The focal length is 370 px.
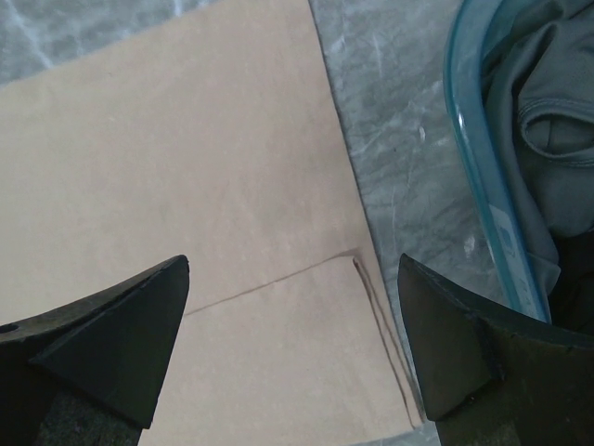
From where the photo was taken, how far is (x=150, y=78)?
0.265m

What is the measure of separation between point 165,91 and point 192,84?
21 mm

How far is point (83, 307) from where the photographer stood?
92mm

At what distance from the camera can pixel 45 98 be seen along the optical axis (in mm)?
274

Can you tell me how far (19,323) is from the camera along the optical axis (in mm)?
82

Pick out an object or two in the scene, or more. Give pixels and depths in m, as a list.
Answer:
- teal basket (490,177): 0.166 m
- dark grey t-shirt (548,139): 0.187 m

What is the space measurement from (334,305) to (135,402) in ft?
0.570

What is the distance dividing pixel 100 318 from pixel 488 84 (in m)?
0.220

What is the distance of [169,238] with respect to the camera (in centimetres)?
27.1

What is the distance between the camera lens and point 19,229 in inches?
11.15

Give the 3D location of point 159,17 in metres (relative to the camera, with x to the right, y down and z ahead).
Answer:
(-0.105, -0.147, 0.261)

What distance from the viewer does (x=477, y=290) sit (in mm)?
252

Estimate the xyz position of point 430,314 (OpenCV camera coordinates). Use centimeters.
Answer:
(3.8, 2.8, 11.0)

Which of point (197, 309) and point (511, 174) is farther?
point (197, 309)

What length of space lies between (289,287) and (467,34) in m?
0.187

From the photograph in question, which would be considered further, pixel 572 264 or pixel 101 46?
pixel 101 46

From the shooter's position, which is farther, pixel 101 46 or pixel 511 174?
pixel 101 46

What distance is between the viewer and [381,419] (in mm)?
265
